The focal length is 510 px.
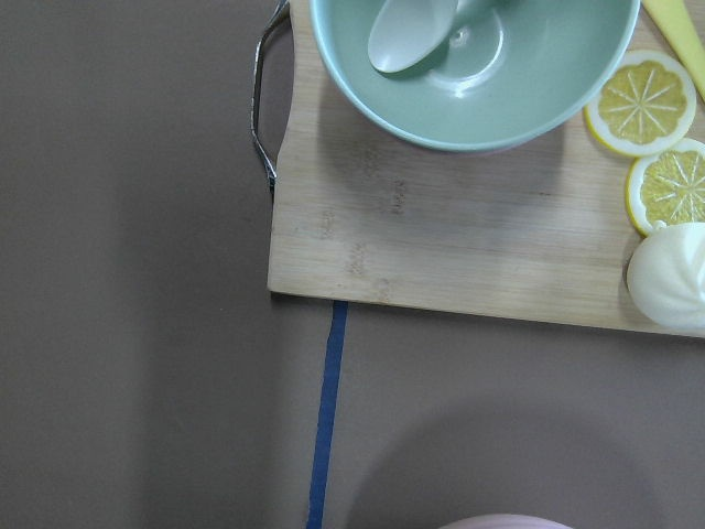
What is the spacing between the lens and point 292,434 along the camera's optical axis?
314 mm

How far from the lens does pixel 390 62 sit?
258 millimetres

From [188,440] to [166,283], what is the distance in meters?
0.099

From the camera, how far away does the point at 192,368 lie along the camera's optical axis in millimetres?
314

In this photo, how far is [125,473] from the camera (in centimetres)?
32.2

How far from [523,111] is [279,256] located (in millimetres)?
151

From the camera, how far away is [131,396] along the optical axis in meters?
0.317

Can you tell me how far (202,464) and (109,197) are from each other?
17.4cm

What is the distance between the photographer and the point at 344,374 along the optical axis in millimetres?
310

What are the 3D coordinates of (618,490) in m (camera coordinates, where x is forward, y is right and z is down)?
(0.309, 0.161, 0.139)

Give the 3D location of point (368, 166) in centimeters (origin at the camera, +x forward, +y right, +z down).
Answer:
(29.0, 0.8, -5.5)

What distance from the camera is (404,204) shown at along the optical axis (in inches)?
11.45

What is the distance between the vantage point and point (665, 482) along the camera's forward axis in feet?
1.010

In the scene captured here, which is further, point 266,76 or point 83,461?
point 83,461

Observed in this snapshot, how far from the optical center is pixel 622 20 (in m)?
0.214

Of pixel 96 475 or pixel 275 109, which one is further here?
pixel 96 475

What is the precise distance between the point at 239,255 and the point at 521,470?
0.707ft

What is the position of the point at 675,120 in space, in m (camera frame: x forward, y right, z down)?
(0.279, 0.177, -0.078)

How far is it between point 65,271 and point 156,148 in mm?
95

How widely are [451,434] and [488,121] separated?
185 millimetres

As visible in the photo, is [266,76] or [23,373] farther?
[23,373]
